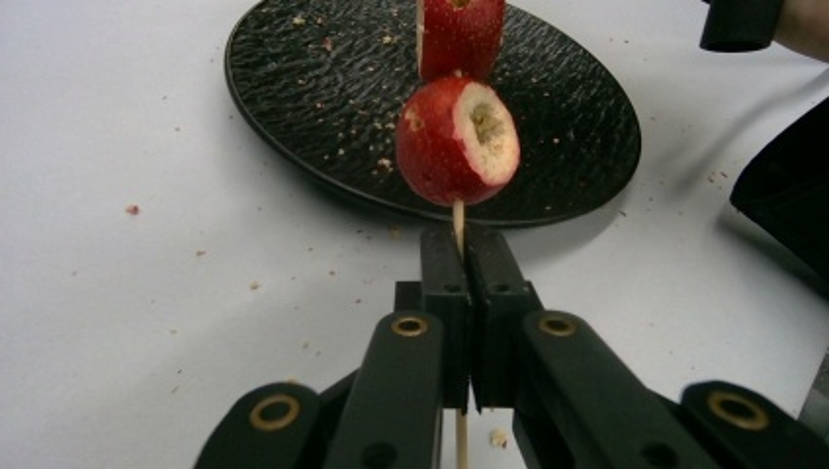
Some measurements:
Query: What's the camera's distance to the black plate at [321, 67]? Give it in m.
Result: 0.216 m
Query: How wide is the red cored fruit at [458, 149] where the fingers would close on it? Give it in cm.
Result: 2.6 cm
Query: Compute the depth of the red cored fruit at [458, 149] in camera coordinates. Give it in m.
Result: 0.086 m
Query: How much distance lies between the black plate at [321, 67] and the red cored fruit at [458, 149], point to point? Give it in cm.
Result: 15.7 cm
